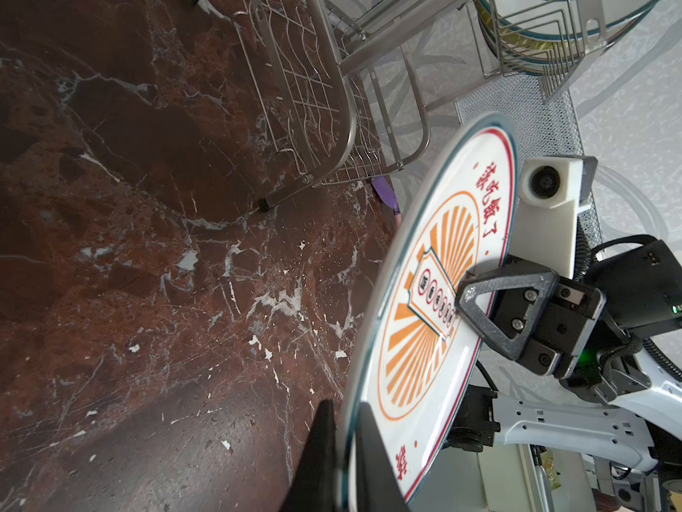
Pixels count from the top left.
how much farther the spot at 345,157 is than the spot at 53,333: 9.1 cm
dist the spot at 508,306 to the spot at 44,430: 30.5 cm
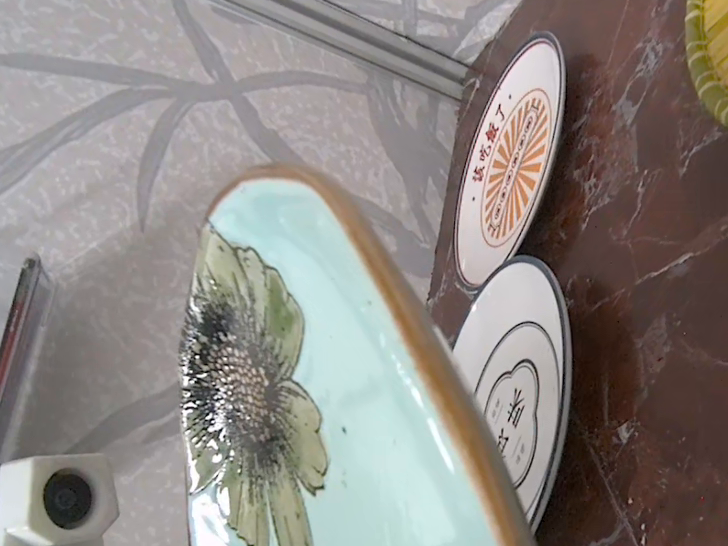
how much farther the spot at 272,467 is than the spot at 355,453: 4.4 cm
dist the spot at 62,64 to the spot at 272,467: 64.1 cm
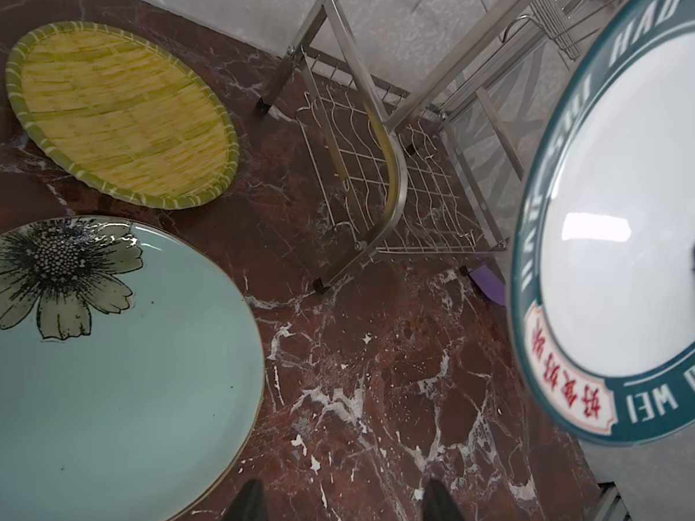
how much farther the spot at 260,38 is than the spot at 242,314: 24.4 cm
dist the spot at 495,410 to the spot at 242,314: 39.1 cm
